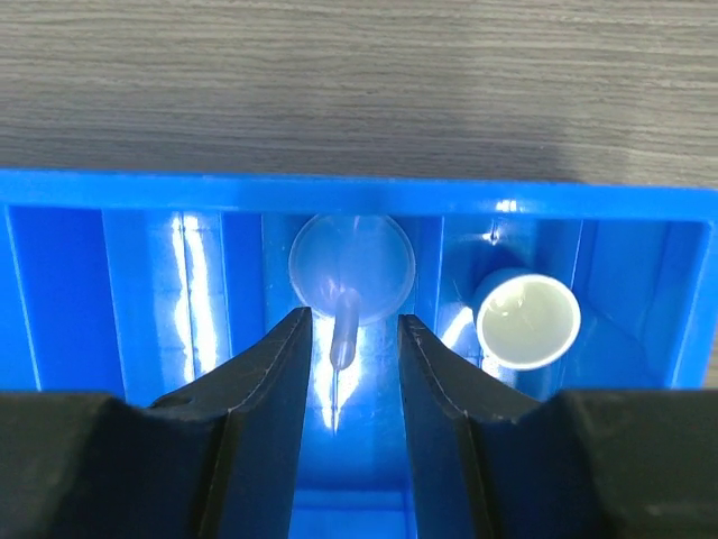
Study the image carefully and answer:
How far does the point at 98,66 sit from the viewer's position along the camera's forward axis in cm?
20.7

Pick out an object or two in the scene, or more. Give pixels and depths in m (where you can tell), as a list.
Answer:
- clear funnel (350, 262)
- white dish (527, 320): 0.201 m
- blue bin (67, 282): 0.196 m

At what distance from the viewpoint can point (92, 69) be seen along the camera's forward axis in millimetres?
207

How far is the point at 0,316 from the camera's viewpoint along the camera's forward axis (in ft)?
0.566

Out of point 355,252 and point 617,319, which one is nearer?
point 617,319

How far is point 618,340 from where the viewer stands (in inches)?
7.24

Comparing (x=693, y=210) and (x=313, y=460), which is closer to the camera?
(x=693, y=210)

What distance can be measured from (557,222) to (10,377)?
25.5 centimetres

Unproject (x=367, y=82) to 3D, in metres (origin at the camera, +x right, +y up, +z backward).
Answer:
(0.003, 0.088, -0.207)

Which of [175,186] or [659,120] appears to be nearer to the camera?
[175,186]

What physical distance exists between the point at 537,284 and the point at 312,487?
0.177 meters

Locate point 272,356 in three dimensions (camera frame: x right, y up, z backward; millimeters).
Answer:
(-20, -20, -99)

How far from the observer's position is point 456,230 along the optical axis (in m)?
0.220

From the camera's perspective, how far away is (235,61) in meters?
0.205

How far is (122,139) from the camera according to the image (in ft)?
0.706

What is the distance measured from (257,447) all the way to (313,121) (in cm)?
17.1

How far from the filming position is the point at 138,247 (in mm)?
226

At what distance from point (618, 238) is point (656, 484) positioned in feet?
0.603
